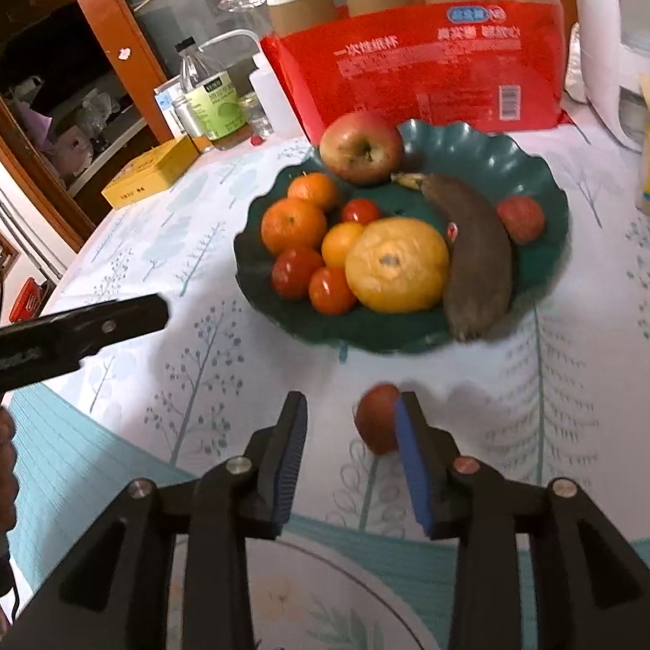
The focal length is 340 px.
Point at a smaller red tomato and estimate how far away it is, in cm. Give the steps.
Location: (295, 266)
Endpoints: (280, 297), (308, 247)
Apparent span = sqrt((308 - 280)**2 + (297 - 247)**2) = 57 px
True span ~ 3.5 cm
Depth = focal length * true span / apparent span = 340 * 3.5 / 57 = 20.9 cm
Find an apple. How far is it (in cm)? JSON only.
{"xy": [363, 149], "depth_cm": 23.8}
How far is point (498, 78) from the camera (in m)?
0.233
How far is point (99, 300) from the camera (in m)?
0.327
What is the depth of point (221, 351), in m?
0.224
